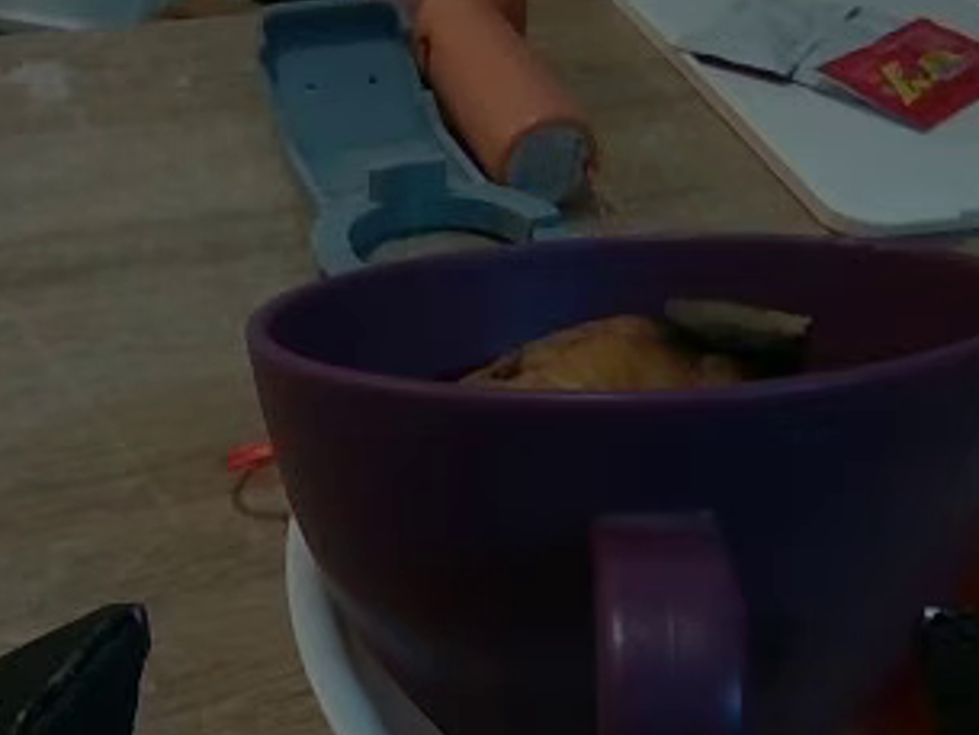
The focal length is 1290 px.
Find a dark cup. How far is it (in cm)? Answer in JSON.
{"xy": [643, 598], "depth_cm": 11.4}
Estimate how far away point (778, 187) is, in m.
0.398
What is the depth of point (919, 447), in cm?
13.4
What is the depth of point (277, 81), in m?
0.401
